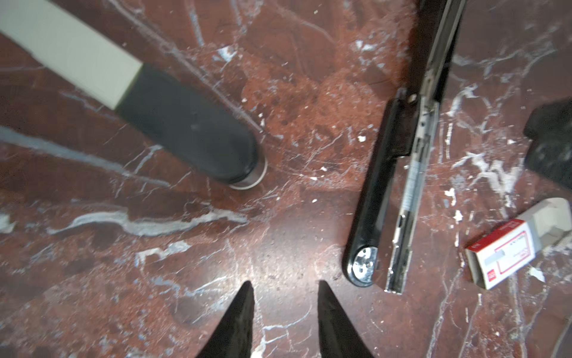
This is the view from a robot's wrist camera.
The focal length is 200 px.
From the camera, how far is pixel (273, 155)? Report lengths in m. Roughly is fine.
0.16
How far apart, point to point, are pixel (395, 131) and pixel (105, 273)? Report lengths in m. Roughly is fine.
0.24
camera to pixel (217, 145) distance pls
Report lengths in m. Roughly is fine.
0.08
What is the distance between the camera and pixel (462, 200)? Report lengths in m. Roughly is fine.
0.20
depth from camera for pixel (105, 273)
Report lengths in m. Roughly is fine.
0.14
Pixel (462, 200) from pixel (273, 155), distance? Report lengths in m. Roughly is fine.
0.19
